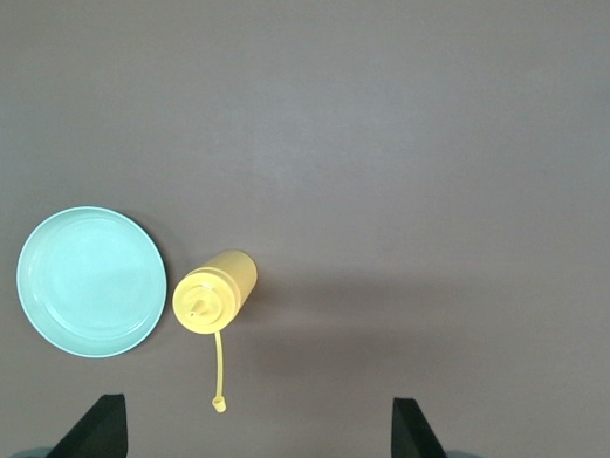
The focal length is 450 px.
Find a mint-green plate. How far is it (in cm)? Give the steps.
Position in the image: (91, 271)
Edge pixels: (16, 282), (165, 282)
Size in the image = 165 - 16 = 149 px
Real size ≈ 19.8 cm
Distance = focal length * real size / size in the image = 450 * 19.8 / 149 = 59.8 cm
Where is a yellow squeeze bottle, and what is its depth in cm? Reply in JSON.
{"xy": [211, 295], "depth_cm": 42.4}
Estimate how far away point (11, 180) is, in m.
0.60
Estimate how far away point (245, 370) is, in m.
0.61
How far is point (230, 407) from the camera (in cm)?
61.6
